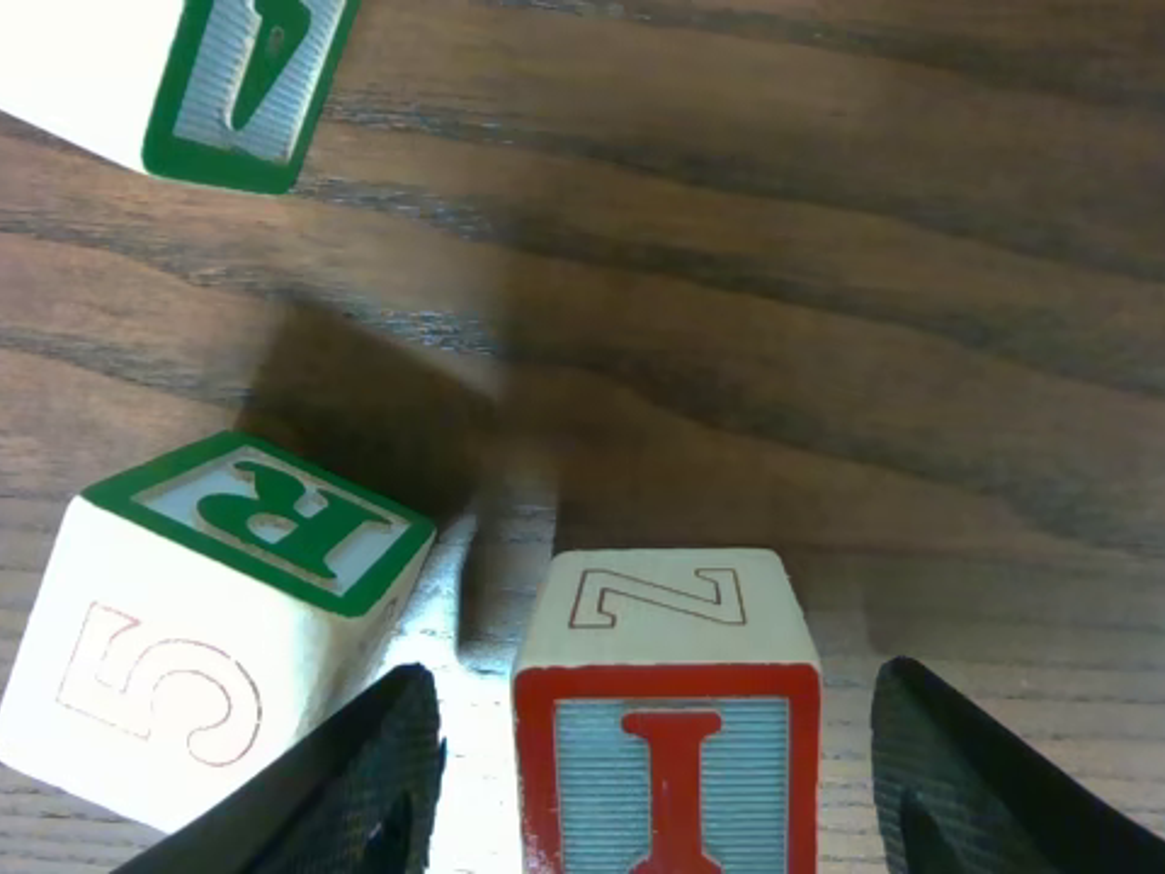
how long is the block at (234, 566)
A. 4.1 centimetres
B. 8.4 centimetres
A
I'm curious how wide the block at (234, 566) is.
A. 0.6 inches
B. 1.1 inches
B
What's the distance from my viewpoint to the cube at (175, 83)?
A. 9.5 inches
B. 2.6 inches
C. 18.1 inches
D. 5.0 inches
B
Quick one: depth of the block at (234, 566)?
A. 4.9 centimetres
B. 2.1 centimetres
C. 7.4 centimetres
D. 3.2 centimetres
C
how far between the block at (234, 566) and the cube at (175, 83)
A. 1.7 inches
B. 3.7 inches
A
